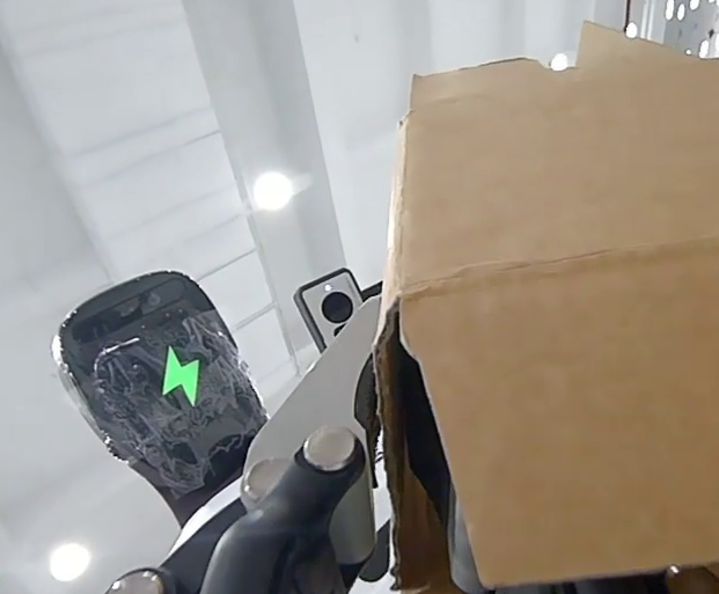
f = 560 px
Prompt: From the camera, how far is pixel (53, 412)? Measure in feet.
Response: About 12 feet

Prompt: quick q: pixel (109, 381) under 1 foot from the cam? True or false?
Response: False

Prompt: From where this photo was taken, how far away is pixel (43, 162)? Measure in feet.
Response: About 11 feet

Prompt: Depth to pixel (19, 461), please. Measure in feet.
Response: About 12 feet

Prompt: How far off is pixel (35, 127) from whoever took this picture? Measure in feet.
Response: About 11 feet

Prompt: How far is pixel (343, 240) from where the picture was taken? Measure in feet.
Response: About 16 feet

Prompt: Does pixel (173, 488) lie beyond 3 feet of the camera? True or false?
Response: False

